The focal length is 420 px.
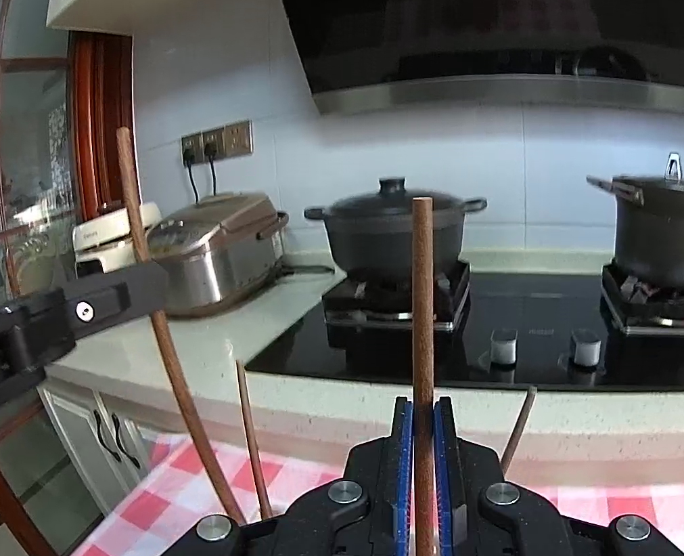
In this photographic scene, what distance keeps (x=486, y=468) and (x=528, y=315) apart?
581 mm

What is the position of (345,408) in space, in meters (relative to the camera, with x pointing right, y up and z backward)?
(0.001, -0.144, -0.450)

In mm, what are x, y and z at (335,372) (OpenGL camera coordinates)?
(-9, -120, -524)

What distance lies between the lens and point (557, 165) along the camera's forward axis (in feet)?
2.608

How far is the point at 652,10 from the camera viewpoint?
1.539 ft

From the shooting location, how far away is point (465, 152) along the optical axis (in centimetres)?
86.7

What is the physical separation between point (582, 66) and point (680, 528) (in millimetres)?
757

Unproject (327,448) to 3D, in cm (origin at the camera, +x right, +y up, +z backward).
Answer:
(-2.3, -20.4, -47.5)

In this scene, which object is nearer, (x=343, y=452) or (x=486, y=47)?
(x=343, y=452)

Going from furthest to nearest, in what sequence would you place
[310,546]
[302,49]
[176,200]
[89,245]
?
[176,200]
[89,245]
[302,49]
[310,546]

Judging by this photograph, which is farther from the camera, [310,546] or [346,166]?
[346,166]

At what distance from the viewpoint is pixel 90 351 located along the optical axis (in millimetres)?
734

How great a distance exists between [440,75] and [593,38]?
0.998ft

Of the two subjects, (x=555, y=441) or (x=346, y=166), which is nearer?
(x=555, y=441)

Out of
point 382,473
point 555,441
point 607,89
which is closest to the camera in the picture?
point 382,473

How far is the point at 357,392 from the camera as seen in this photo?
47.8cm

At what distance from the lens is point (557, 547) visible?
0.054 meters

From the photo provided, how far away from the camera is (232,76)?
1.031m

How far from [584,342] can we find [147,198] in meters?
1.314

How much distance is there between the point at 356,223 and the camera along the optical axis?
607 mm

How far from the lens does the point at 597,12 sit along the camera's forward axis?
52.3 centimetres

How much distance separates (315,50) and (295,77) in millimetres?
219

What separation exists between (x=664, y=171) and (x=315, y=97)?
30.92 inches
